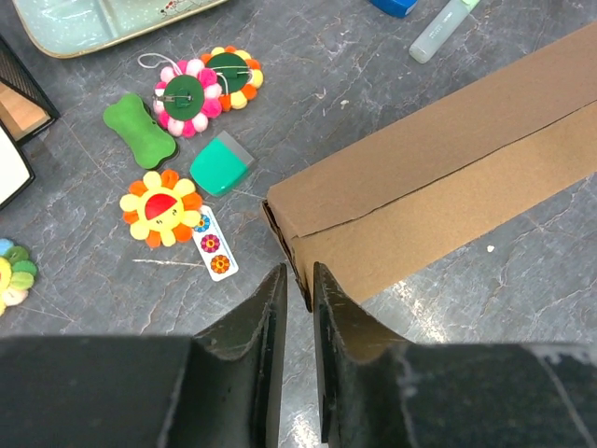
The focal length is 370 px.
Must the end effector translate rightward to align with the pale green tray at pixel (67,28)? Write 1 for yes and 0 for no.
0

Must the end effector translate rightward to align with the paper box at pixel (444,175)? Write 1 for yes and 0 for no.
1

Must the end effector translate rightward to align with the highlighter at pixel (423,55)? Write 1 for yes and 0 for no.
1

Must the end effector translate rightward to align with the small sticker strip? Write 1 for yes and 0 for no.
0

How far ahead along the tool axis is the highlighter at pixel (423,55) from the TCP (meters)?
About 0.283 m, forward only.

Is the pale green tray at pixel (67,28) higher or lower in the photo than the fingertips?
The pale green tray at pixel (67,28) is higher in the photo.

